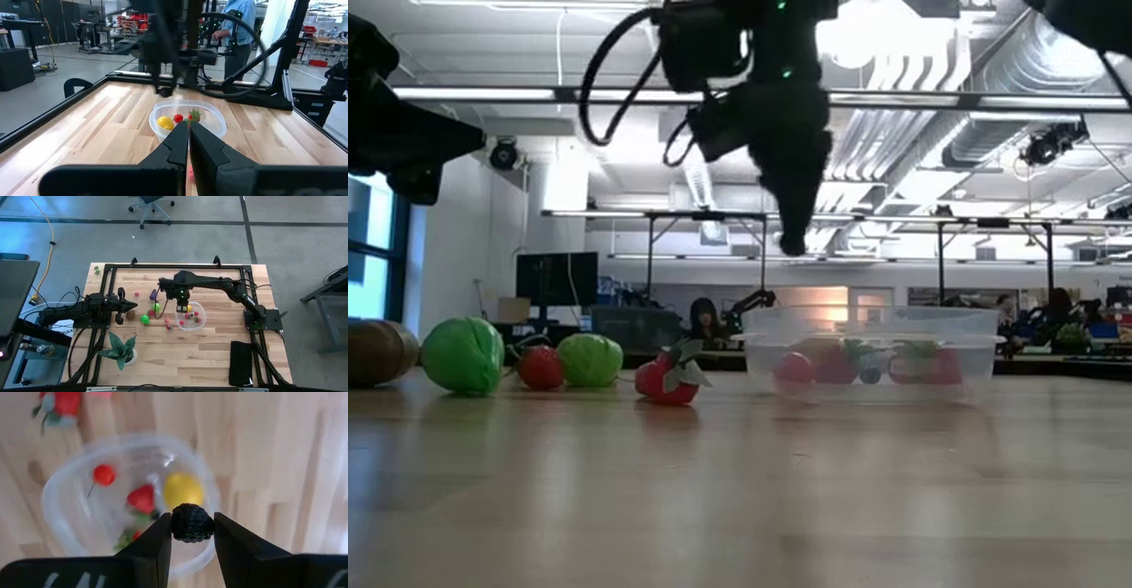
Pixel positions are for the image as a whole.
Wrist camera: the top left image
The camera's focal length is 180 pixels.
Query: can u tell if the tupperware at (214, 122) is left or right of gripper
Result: right
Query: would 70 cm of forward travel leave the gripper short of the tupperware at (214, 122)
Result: no
